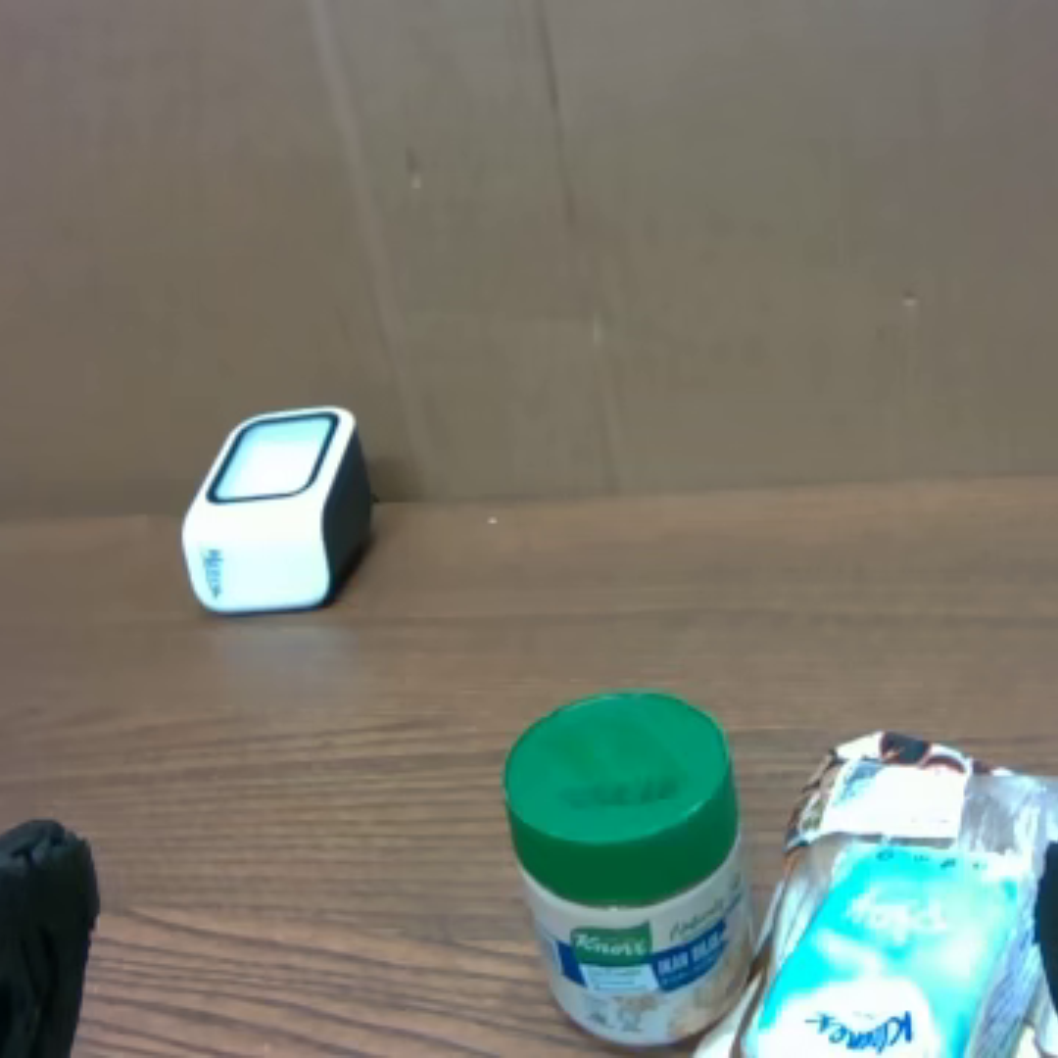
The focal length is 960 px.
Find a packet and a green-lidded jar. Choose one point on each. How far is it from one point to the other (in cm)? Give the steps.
Packet: pixel (897, 971), depth: about 21.7 cm
Green-lidded jar: pixel (615, 777), depth: about 26.4 cm
Difference in the image plane: about 7.1 cm
Depth difference = 26.4 - 21.7 = 4.7 cm
Total distance = sqrt(difference in the image plane^2 + depth difference^2) = sqrt(7.1^2 + 4.7^2) = 8.5 cm
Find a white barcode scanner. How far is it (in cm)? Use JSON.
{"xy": [277, 527], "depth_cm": 55.5}
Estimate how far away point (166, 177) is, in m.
0.648
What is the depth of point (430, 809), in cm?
39.0
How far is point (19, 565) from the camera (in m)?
0.713
